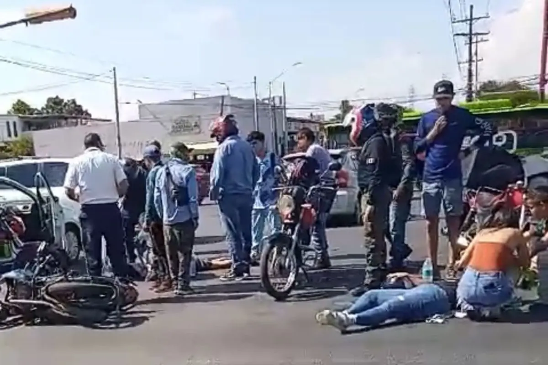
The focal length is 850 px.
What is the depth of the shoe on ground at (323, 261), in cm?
1113.3
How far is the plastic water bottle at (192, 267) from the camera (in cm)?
1110.2
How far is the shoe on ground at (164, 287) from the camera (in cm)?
1009.4
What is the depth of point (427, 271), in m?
8.836
